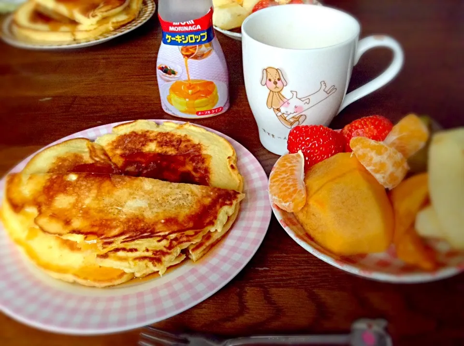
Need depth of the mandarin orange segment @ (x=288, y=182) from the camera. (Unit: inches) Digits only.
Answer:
11.1
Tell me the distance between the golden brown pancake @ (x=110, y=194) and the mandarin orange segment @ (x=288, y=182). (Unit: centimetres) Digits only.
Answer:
12.7
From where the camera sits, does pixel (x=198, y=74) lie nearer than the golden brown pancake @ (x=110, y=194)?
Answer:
no
